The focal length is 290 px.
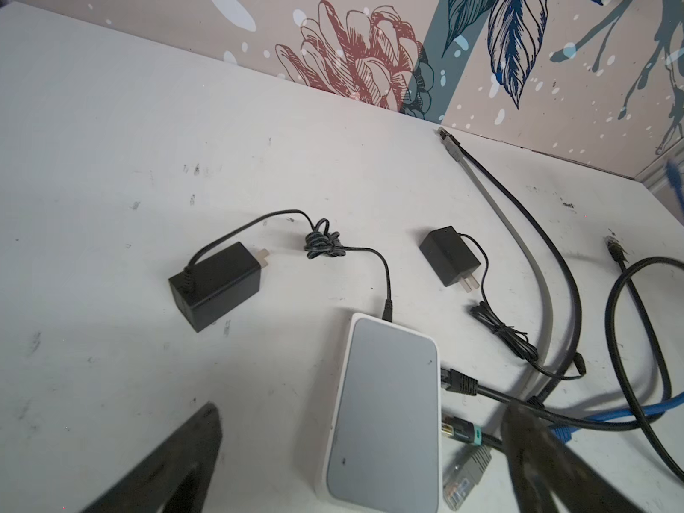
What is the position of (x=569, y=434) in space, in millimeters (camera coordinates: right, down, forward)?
(181, 132, 221)

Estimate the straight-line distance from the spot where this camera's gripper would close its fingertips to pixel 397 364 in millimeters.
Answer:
110

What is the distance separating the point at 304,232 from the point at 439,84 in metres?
0.395

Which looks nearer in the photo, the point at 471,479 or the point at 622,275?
the point at 471,479

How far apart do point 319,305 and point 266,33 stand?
1.304ft

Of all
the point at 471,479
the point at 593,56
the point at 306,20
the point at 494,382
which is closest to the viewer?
the point at 471,479

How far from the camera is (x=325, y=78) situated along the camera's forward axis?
467mm

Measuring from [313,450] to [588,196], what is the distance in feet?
1.971

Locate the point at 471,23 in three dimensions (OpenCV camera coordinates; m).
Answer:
(0.201, -0.336, 0.425)

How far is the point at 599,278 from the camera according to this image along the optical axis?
1.186 ft

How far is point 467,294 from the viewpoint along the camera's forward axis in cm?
28.3

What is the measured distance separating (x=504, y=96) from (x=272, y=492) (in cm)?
62.7

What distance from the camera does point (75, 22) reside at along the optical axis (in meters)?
0.359

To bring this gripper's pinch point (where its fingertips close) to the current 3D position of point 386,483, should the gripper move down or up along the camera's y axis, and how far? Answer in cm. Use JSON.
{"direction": "down", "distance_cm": 6.6}

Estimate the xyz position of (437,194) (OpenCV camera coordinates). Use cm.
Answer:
(12.4, -7.6, 36.6)

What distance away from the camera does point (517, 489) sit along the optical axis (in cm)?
8.4

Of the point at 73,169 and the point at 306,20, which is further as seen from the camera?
the point at 306,20

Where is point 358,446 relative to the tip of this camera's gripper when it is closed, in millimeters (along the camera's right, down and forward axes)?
(4, 51, 69)

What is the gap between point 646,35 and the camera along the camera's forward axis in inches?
17.48

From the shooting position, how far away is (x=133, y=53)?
0.356 meters

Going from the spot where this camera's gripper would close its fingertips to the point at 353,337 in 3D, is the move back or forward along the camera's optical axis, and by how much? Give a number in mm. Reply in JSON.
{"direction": "forward", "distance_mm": 106}

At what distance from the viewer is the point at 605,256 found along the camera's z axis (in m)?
0.398

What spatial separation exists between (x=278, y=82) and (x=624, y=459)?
53.9cm

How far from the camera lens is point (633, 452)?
0.761 feet

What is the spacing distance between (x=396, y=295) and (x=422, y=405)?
0.304ft

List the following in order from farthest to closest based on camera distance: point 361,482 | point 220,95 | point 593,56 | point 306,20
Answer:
point 593,56 → point 306,20 → point 220,95 → point 361,482

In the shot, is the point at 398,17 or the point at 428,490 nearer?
the point at 428,490
